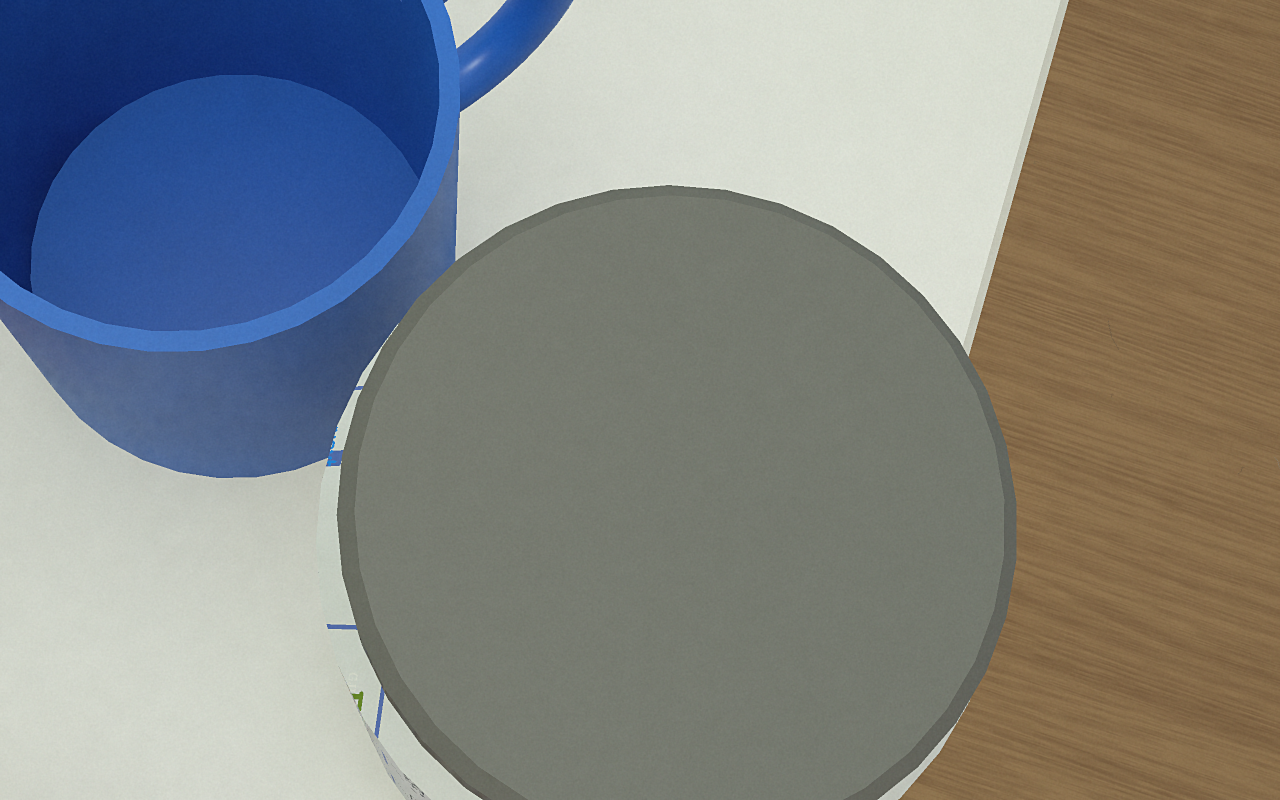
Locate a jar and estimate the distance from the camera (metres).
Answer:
(666, 514), 0.215 metres

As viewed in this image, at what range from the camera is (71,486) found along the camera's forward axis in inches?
13.80

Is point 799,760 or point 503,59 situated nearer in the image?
point 799,760

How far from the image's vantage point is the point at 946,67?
1.274 ft

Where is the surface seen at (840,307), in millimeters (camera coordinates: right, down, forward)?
(23, -11, 223)

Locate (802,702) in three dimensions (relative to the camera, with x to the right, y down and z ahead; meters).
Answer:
(0.018, 0.033, 0.211)

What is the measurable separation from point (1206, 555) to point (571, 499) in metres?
0.995

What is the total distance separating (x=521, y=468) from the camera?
0.214m

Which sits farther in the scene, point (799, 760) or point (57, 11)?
point (57, 11)

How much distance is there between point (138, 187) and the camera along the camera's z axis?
361mm

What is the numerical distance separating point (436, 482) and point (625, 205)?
3.9 centimetres

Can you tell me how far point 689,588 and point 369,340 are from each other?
107 millimetres

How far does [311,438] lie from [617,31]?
0.106 m

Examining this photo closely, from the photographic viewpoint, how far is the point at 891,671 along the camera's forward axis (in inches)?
8.38

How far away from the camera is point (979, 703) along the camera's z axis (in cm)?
110.9

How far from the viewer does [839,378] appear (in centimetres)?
22.1

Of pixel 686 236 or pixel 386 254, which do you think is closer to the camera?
pixel 686 236

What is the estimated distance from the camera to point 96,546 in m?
0.348
